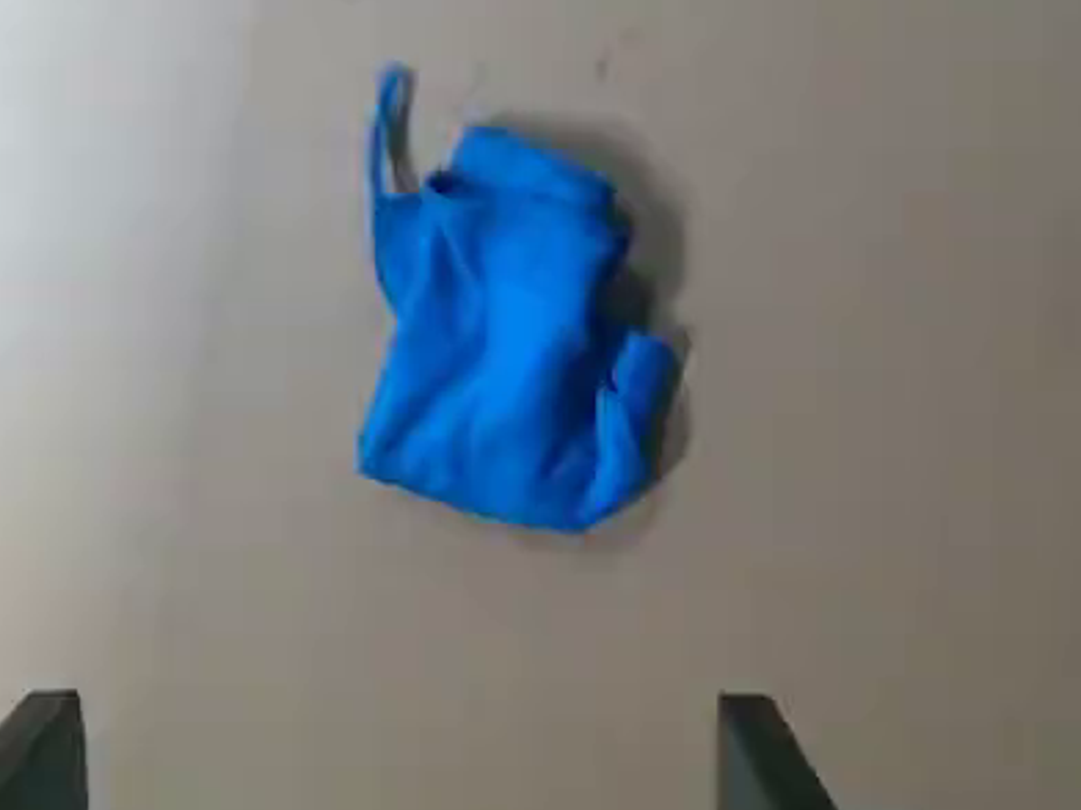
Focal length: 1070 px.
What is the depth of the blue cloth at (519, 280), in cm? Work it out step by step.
Actual size ~ 14.4 cm
Edge pixels: (513, 523), (524, 140)
Apparent size = sqrt((524 - 513)**2 + (523 - 140)**2) = 383 px
Distance from the camera = focal length * actual size / apparent size = 1070 * 14.4 / 383 = 40.2 cm
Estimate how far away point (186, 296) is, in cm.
42.1
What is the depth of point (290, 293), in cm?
41.6
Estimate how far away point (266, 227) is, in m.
0.408
